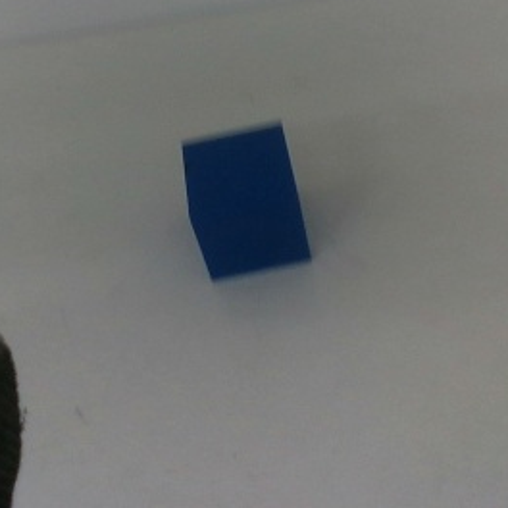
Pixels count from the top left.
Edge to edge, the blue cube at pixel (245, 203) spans 0.05 meters.
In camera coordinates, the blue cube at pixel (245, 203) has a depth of 0.38 meters.
